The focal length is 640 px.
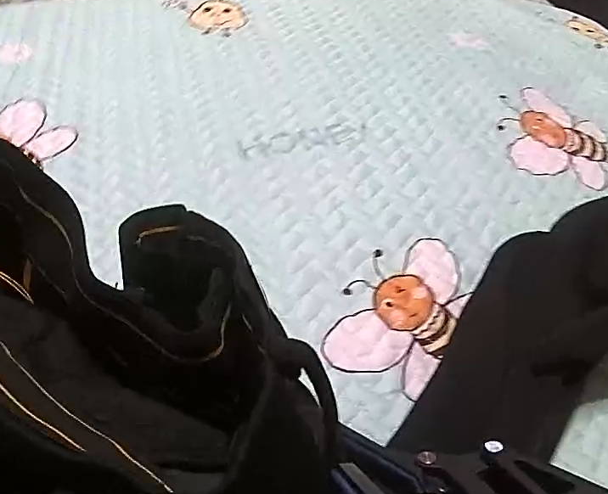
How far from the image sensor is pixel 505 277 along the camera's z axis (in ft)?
1.349

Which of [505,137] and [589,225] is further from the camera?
[505,137]

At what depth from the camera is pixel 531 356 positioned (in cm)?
35.5

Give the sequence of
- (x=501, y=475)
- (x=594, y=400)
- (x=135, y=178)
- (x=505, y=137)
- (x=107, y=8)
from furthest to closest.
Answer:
(x=107, y=8) → (x=505, y=137) → (x=135, y=178) → (x=594, y=400) → (x=501, y=475)

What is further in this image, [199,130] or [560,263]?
[199,130]

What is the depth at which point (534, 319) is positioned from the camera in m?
0.380

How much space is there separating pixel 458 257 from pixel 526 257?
2.35 inches

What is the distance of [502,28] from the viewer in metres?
0.825

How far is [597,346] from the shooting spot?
0.364 m

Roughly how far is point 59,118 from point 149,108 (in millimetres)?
86

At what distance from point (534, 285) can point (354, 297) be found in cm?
12.4

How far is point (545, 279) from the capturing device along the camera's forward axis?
412 millimetres

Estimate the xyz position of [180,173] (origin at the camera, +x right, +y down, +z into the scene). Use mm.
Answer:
(-99, -61, 506)

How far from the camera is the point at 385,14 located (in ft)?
2.662

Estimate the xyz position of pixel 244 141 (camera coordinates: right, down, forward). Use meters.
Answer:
(-0.050, -0.093, 0.550)

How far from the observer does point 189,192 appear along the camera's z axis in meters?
0.490

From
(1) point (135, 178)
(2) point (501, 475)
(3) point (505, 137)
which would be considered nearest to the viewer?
(2) point (501, 475)

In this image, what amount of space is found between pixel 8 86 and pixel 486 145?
1.602 feet

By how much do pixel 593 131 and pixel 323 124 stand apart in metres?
0.314

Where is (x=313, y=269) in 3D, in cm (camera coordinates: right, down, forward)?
(0.7, 1.6, 44.3)

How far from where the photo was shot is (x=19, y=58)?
2.112ft

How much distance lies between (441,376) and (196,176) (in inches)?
10.27
